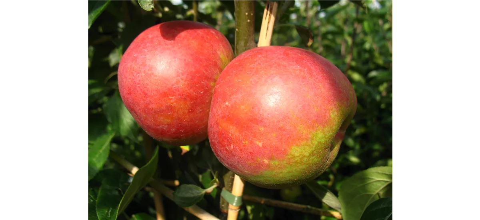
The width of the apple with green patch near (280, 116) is 79 mm.
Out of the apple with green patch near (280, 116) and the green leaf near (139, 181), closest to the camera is the apple with green patch.
